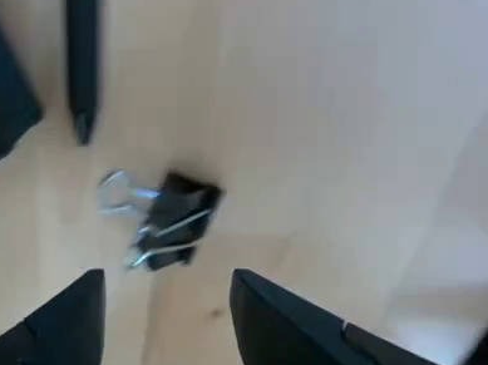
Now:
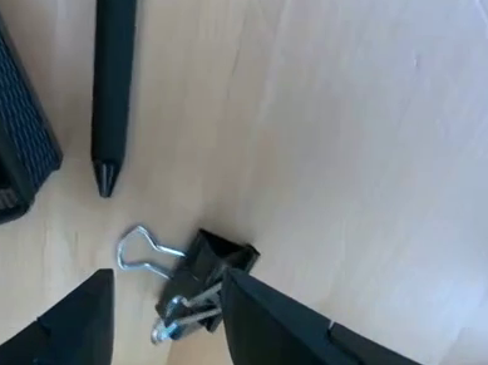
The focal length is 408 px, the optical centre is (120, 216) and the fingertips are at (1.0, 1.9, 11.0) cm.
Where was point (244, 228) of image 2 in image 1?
[210, 169]
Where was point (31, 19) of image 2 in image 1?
out of view
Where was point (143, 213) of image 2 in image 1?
[119, 158]
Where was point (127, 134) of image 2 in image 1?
[99, 89]
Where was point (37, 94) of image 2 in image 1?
[16, 57]
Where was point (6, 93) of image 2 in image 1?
out of view
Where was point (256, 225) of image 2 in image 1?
[221, 166]
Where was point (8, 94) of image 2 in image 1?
out of view
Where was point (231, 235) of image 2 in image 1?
[199, 174]
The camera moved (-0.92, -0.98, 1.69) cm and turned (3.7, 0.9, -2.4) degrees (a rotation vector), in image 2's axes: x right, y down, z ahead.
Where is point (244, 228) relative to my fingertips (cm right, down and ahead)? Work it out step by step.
Same point in image 1: (210, 169)
Lens distortion: small
With the camera's turn undone = (210, 169) rotated by (-3.7, -0.9, 2.4) degrees = (204, 199)
Shift in x = 204 − 244 = -40 px
Pixels from centre = 204 − 120 = 84 px
Depth = (focal length × move right − pixels from centre × move ahead) / shift = (408 × (-0.92) − 84 × 1.69) / (-40) = (-375.36 − 141.96) / (-40) = -517.32 / (-40) = 12.9 cm
Right of the camera = (x − centre x) × depth / focal length = (244 − 120) × 12.9 / 408 = 3.9 cm
Down from the camera = (y − centre y) × depth / focal length = (228 − 216) × 12.9 / 408 = 0.4 cm
Offset = (right, down, depth) − fingertips = (3.9, 0.4, 12.9) − (1.0, 1.9, 11.0) = (2.9, -1.5, 1.9) cm
Between the fingers? no
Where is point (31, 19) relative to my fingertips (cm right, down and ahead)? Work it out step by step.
Same point in image 1: out of view, so can't triangulate
Depth by eye ≈ 10.3 cm
Right of the camera = (x − centre x) × depth / focal length = (31 − 120) × 10.3 / 408 = -2.2 cm
Down from the camera = (y − centre y) × depth / focal length = (19 − 216) × 10.3 / 408 = -5.0 cm
Offset = (right, down, depth) − fingertips = (-2.2, -5.0, 10.3) − (1.0, 1.9, 11.0) = (-3.2, -6.9, -0.7) cm
Between the fingers? no
